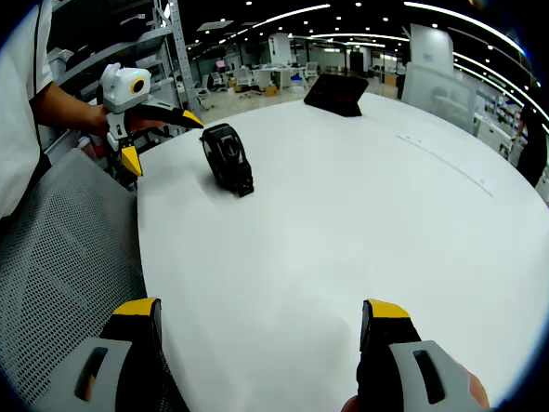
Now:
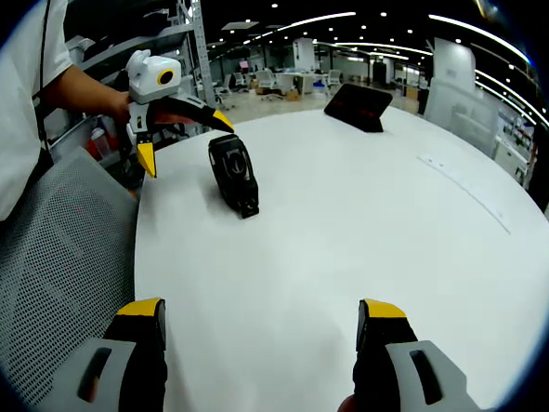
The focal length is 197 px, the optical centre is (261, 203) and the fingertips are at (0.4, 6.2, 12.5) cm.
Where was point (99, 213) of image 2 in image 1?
[100, 210]
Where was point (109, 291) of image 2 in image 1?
[115, 285]
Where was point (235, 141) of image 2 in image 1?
[227, 129]
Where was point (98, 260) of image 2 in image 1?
[101, 256]
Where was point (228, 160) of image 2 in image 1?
[222, 145]
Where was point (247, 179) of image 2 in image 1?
[240, 161]
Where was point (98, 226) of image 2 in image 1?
[100, 223]
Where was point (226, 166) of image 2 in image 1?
[221, 150]
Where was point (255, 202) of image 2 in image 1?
[250, 182]
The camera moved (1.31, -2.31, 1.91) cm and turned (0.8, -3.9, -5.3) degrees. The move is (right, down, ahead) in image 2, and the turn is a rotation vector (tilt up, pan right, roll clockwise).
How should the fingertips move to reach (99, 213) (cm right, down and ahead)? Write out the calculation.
In image 1: (100, 210)
Lens distortion: too large to triangulate
Depth ≈ 21.4 cm
Right of the camera ≈ -23.4 cm
Down from the camera ≈ 1.4 cm
From the fingertips = (right, down, depth) - fingertips = (-23.4, 1.4, 21.4) - (0.4, 6.2, 12.5) = (-23.8, -4.8, 8.9) cm
Between the fingers? no
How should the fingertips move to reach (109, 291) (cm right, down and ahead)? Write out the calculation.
In image 1: (115, 285)
Lens distortion: too large to triangulate
Depth ≈ 16.2 cm
Right of the camera ≈ -17.9 cm
Down from the camera ≈ 10.3 cm
From the fingertips = (right, down, depth) - fingertips = (-17.9, 10.3, 16.2) - (0.4, 6.2, 12.5) = (-18.3, 4.1, 3.7) cm
Between the fingers? no
